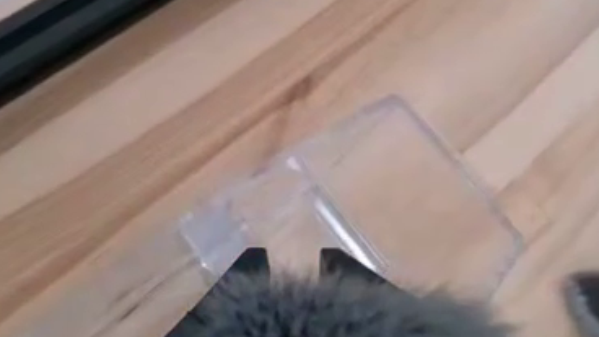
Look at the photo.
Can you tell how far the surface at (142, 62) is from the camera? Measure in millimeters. 215 millimeters or so.
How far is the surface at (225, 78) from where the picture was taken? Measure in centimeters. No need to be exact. 22 centimeters from the camera.
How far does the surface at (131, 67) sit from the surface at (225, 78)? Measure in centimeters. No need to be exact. Somewhere around 4 centimeters.
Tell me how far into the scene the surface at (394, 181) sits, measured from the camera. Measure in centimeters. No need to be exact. 23 centimeters, roughly.
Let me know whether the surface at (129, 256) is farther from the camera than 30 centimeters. No.
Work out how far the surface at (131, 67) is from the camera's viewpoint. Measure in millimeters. I'd estimate 213 millimeters.
